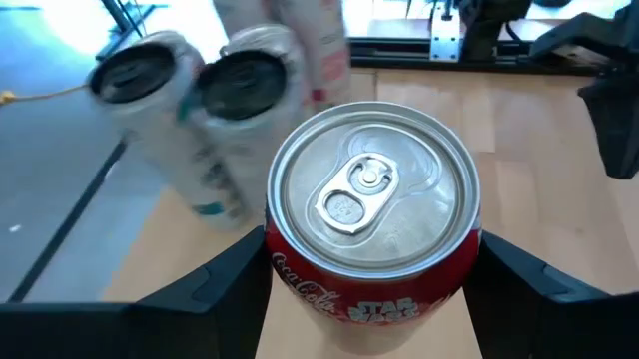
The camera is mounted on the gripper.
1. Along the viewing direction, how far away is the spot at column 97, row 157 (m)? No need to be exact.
1.78 meters
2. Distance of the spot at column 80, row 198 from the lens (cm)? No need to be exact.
162 centimeters
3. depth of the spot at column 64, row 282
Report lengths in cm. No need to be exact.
135 centimeters
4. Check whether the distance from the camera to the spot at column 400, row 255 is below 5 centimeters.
no
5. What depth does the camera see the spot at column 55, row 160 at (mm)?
1812 millimeters
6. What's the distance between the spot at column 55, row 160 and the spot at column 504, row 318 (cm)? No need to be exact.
234 centimeters
